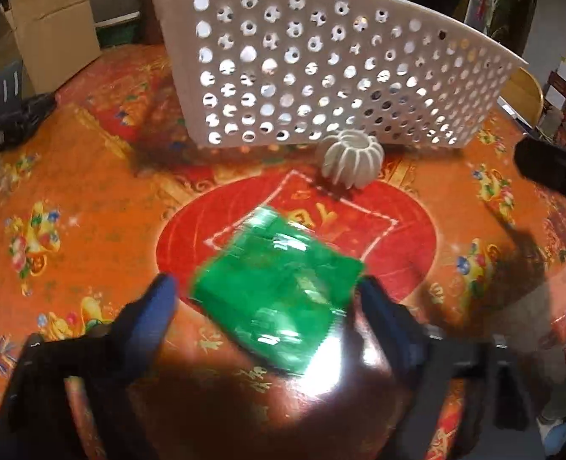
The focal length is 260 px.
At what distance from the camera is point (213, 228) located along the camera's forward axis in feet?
0.49

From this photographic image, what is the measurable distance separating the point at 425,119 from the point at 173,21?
0.18 meters

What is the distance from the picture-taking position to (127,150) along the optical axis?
0.18 meters

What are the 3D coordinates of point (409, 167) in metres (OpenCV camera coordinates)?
(0.108, -0.050, 0.198)

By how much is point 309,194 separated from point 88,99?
0.32m

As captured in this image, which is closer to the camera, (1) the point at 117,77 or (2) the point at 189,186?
(2) the point at 189,186

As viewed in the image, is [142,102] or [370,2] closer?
[370,2]

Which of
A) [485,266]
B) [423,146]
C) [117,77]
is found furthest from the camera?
[117,77]

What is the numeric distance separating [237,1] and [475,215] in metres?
0.23

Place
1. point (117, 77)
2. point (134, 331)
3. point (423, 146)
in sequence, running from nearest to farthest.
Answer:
1. point (134, 331)
2. point (423, 146)
3. point (117, 77)

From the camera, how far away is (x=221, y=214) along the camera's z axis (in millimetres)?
157

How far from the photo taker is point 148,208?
6.04 inches

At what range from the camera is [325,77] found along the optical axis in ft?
0.42

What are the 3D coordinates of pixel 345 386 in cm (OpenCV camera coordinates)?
(3.1, 7.6, 10.7)

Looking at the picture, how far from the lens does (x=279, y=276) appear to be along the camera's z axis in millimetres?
118

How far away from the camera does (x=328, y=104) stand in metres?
0.15

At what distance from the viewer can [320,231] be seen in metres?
0.16

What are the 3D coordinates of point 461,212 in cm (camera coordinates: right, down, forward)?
(14.5, -1.0, 17.5)

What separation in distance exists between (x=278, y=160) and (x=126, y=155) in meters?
0.13

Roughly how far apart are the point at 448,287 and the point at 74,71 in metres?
0.60

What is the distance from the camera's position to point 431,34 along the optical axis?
102 mm

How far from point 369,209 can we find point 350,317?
0.250ft

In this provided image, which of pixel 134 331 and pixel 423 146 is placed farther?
pixel 423 146
